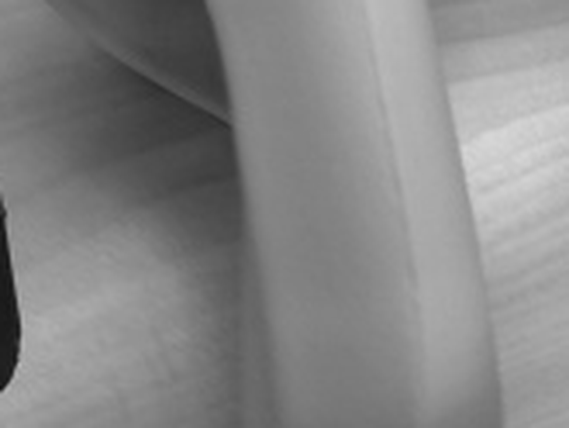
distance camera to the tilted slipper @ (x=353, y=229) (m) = 0.085
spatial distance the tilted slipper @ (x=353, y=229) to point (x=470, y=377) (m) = 0.022
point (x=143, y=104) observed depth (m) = 0.192
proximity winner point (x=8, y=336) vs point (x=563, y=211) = point (x=8, y=336)
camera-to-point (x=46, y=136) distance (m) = 0.185
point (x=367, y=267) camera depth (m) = 0.085
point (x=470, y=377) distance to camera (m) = 0.085
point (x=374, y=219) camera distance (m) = 0.084
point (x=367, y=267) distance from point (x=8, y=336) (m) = 0.044
